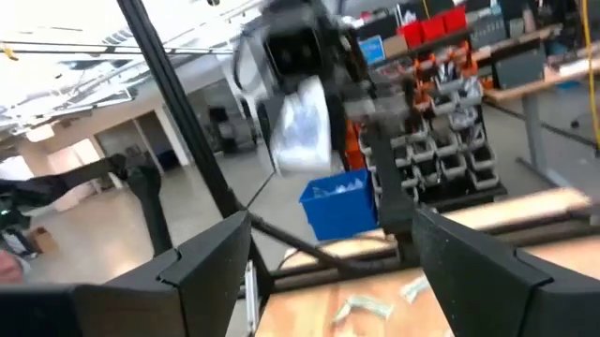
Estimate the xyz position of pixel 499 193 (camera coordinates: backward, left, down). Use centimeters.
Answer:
(-205.4, -135.0, 15.6)

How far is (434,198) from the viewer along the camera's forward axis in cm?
221.4

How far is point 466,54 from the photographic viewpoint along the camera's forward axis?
6.308 ft

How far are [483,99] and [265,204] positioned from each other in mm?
2511

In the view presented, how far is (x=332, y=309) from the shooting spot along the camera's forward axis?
2.088 feet

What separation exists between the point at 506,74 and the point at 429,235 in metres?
2.251

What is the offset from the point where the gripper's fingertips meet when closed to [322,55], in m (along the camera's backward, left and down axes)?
(-0.153, -0.008, -0.118)

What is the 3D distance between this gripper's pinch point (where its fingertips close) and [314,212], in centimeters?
233.4

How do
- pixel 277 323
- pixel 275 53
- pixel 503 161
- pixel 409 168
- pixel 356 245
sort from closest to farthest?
1. pixel 275 53
2. pixel 277 323
3. pixel 356 245
4. pixel 409 168
5. pixel 503 161

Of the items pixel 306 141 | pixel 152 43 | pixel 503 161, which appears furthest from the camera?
pixel 503 161

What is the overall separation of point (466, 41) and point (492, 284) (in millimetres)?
2246

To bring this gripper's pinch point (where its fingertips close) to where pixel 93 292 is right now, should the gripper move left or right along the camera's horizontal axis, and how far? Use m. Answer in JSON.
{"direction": "left", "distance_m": 0.037}

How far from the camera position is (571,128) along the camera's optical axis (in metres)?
2.750

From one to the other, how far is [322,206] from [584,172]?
185.1cm

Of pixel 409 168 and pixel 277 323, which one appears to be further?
pixel 409 168

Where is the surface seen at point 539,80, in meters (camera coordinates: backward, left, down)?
(-1.825, -1.447, -0.544)

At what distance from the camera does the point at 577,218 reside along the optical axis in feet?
1.964

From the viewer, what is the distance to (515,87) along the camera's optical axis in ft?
6.159

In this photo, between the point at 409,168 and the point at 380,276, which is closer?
the point at 380,276

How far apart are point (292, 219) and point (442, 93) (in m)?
1.765

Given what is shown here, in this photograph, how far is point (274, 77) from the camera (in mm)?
267

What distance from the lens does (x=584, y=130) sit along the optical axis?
2.622 meters

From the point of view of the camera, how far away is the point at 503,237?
63.1 cm

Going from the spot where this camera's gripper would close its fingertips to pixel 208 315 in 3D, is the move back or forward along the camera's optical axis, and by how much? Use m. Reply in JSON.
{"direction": "back", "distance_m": 0.038}

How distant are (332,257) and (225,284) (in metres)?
0.646

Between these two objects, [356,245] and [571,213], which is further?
[356,245]

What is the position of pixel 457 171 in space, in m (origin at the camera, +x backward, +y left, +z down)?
(-2.105, -1.092, 0.010)
